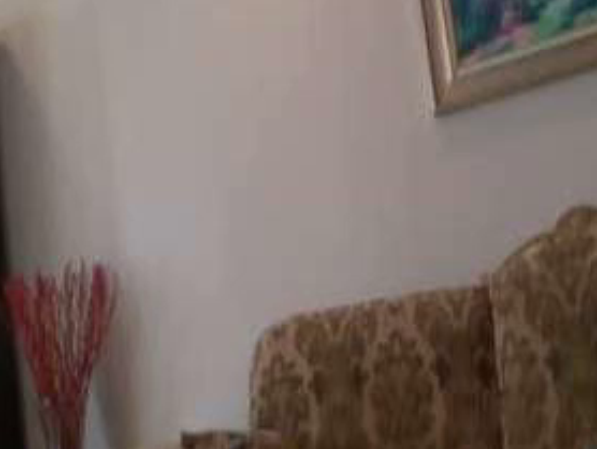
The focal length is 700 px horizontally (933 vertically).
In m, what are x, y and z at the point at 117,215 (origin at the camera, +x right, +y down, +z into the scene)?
(-0.675, -0.025, 2.721)

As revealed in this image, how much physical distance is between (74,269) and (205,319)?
1.979 ft

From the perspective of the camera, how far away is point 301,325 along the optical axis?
2.07m

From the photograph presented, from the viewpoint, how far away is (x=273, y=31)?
2470 mm

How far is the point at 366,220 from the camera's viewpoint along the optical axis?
2288 mm

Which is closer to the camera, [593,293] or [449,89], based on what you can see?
[593,293]

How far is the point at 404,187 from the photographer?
2.24 meters

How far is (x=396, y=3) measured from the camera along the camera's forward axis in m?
2.28

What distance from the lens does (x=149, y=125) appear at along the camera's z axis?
2678mm

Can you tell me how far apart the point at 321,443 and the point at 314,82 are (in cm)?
93.0

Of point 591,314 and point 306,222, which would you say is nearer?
point 591,314

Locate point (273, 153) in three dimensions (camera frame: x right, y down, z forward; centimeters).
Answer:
(-8.0, -18.4, 244.5)

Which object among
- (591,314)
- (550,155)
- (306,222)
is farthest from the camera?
(306,222)

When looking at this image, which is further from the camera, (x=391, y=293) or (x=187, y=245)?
(x=187, y=245)

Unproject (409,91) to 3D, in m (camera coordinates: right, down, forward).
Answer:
(0.362, -0.325, 2.252)

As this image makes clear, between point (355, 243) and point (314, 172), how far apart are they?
234 mm

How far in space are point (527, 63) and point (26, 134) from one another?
6.473ft

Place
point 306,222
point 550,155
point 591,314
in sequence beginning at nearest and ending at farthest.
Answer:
point 591,314, point 550,155, point 306,222

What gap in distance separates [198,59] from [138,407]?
97.9cm

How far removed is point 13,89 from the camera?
9.748 feet

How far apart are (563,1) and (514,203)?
1.591ft

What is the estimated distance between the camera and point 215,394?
8.181ft

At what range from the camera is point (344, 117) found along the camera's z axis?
2342mm
